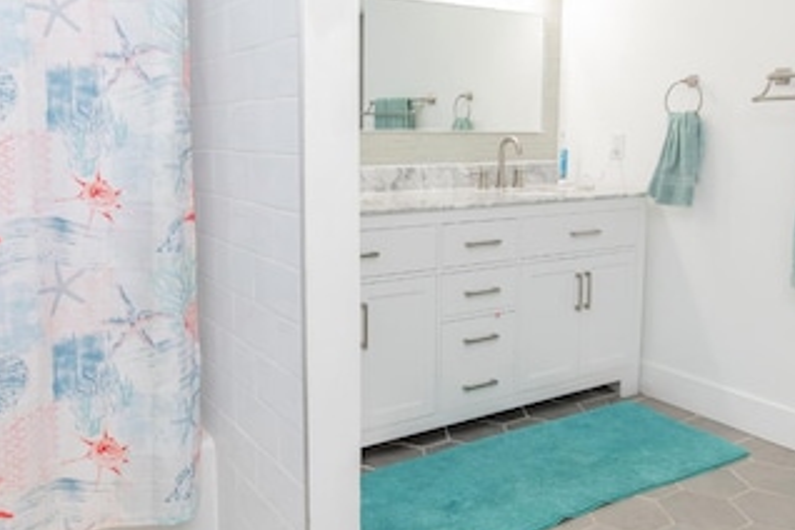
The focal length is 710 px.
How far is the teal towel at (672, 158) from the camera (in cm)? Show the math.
Edges: (692, 110), (668, 206)
Real size ≈ 38.8 cm
Apparent size = √((692 − 668)² + (206 − 110)²) = 99 px
Depth = focal length × real size ÷ apparent size = 710 × 38.8 ÷ 99 = 278.3 cm
